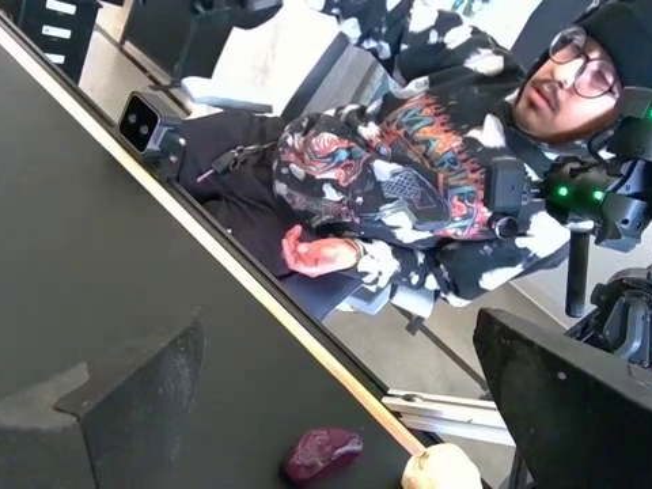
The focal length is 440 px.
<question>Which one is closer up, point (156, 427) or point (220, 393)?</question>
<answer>point (156, 427)</answer>
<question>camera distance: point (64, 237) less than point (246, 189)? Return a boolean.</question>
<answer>true</answer>
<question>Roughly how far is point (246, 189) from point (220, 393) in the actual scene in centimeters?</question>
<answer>39.4 cm</answer>
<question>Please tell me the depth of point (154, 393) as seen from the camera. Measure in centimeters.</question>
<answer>7.7 cm</answer>
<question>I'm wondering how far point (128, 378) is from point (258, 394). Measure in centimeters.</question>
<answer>22.3 cm</answer>
